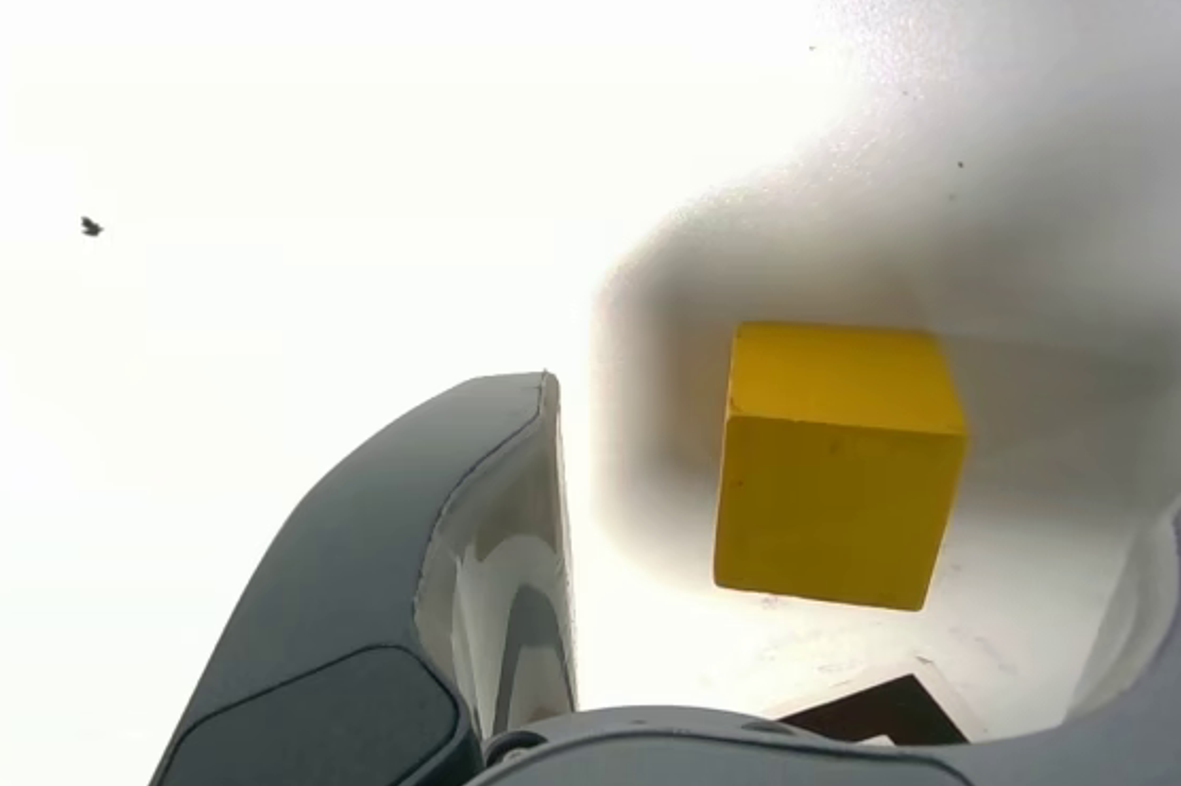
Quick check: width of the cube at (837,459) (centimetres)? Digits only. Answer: 4.1
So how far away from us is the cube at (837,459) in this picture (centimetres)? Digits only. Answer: 14.4
